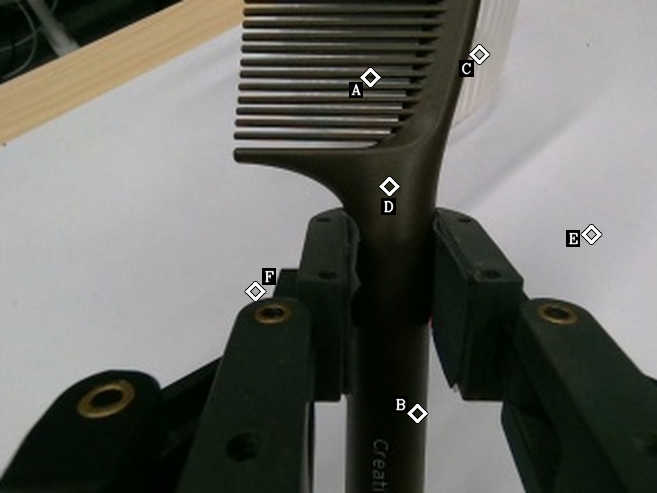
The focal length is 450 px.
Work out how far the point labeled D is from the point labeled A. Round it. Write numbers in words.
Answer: One inch
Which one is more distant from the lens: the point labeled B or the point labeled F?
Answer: The point labeled F
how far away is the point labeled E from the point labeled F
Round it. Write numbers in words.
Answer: Six inches
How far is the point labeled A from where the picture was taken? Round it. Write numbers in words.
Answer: Four inches
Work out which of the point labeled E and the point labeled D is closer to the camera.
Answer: The point labeled D
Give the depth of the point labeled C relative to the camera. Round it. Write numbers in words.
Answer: Eight inches
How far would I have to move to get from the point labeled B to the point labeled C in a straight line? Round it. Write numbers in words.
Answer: Seven inches
